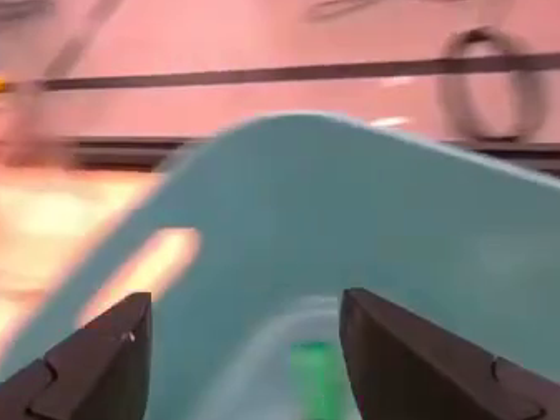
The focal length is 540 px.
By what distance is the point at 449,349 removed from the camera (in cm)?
8.1

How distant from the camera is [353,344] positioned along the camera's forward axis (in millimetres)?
102

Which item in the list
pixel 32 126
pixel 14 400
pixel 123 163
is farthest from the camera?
pixel 32 126

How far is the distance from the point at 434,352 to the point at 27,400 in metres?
0.06

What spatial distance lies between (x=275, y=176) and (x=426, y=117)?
1166mm

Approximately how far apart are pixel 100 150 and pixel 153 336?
214 millimetres

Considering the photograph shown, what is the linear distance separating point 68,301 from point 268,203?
10.5cm

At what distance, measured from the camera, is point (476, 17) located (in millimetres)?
1557

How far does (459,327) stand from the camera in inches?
10.53

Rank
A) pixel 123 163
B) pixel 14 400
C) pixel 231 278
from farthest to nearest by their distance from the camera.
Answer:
1. pixel 123 163
2. pixel 231 278
3. pixel 14 400

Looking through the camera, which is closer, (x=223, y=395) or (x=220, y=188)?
(x=220, y=188)

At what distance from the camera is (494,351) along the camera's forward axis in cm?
26.4

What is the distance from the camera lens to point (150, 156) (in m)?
0.40

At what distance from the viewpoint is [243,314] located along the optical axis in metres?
0.29

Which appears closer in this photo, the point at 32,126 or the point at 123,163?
the point at 123,163

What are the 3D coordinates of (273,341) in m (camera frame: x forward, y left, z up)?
(0.293, 0.005, -0.071)

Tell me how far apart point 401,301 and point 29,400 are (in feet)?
0.80

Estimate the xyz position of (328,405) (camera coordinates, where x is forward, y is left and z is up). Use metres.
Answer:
(0.257, -0.021, -0.092)

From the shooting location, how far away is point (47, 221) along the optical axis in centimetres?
39.1

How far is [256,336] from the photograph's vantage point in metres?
0.30

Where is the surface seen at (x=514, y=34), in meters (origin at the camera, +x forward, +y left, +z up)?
(1.476, -0.582, 0.446)

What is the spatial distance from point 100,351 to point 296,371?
0.721 feet

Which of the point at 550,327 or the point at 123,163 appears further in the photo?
the point at 123,163
